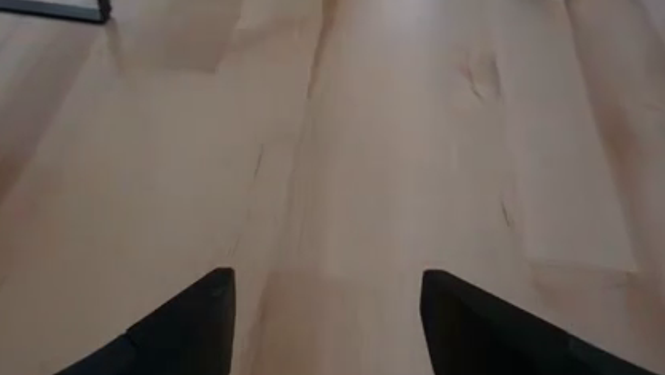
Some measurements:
[request] Depth estimate for the point at (19, 267), please. Report lengths in centimeters.
[reply] 17.4cm
[request] What's the distance from my viewpoint to the point at (648, 235) (centimeters)?
[reply] 20.8cm
[request] Can you tell how far the point at (651, 155) is from the camera (centimeters)?
[reply] 23.7cm
[request] Depth check: which is nearer the camera, the point at (426, 37) or the point at (589, 310)?
[reply] the point at (589, 310)
[request] So how far away from us is the point at (51, 74) in this picture (centimeters)?
[reply] 24.3cm
[request] How far is it from the point at (589, 310) over to the point at (19, 267) (centimeters)?
[reply] 20.1cm
